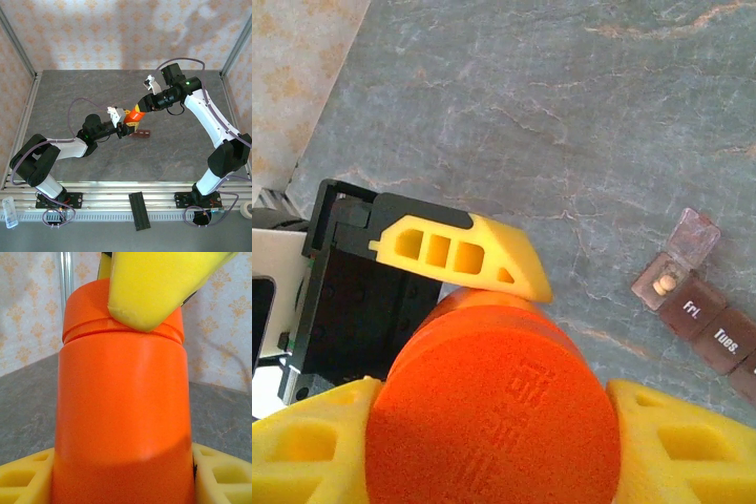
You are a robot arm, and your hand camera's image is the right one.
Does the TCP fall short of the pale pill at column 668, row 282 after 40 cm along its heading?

No

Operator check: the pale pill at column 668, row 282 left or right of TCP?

right

